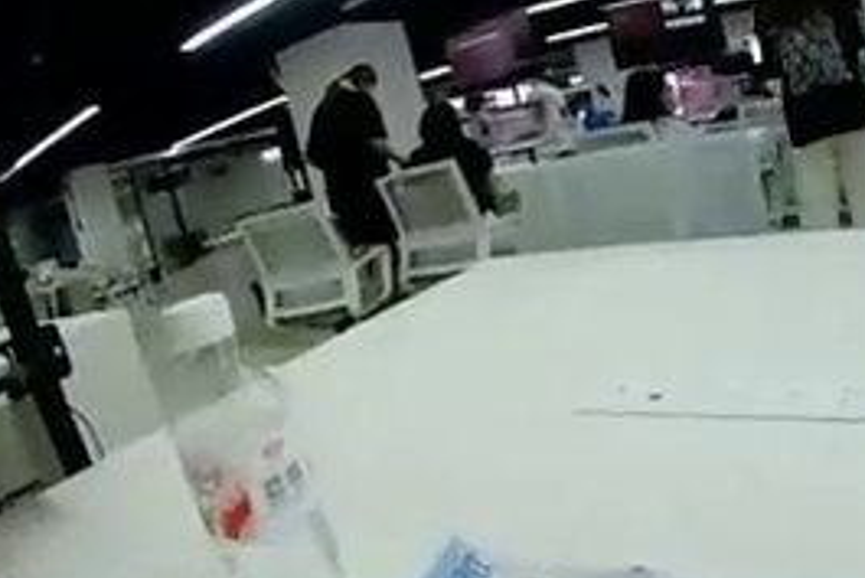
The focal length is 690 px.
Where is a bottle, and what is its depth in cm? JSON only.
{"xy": [246, 465], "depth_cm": 30.7}
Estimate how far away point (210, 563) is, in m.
0.436
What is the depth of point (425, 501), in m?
0.446
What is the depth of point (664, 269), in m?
0.846
